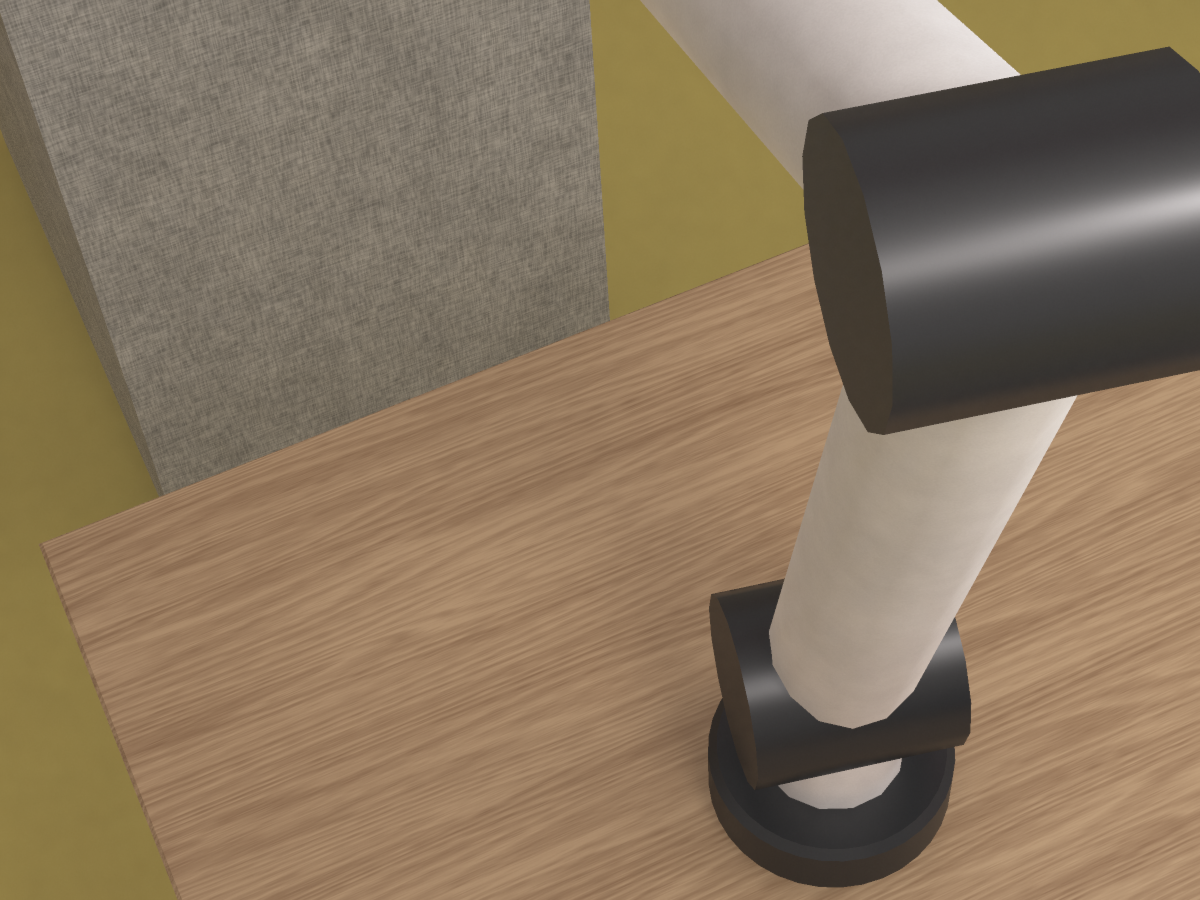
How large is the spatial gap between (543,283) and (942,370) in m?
1.502

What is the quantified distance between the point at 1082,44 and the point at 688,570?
1471mm

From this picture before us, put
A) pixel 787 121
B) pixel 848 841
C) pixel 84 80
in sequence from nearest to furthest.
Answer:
pixel 787 121
pixel 848 841
pixel 84 80

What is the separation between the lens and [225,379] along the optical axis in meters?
1.991

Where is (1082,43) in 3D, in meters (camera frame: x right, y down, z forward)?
(0.507, -0.427, 2.491)

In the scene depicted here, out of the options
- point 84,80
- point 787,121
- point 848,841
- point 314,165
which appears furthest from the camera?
point 314,165

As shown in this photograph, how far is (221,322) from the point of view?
76.18 inches

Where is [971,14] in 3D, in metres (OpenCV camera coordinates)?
(0.395, -0.464, 2.523)

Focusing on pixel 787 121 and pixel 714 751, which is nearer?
pixel 787 121

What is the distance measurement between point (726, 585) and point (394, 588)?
0.543 ft

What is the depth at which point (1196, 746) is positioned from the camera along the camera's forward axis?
1.112 meters

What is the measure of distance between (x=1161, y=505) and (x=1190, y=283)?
2.043 ft

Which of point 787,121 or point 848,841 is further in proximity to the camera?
point 848,841

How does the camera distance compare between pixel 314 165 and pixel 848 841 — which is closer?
pixel 848 841

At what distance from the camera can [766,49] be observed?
27.21 inches

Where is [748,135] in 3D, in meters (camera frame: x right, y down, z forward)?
(0.153, -0.323, 2.435)

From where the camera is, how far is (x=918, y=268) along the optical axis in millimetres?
577

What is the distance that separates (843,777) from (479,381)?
0.330m

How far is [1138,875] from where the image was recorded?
1.075m

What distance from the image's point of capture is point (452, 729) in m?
1.135

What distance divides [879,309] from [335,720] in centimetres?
61.0

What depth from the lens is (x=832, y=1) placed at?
2.227 feet

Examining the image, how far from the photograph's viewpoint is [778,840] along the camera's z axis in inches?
41.59
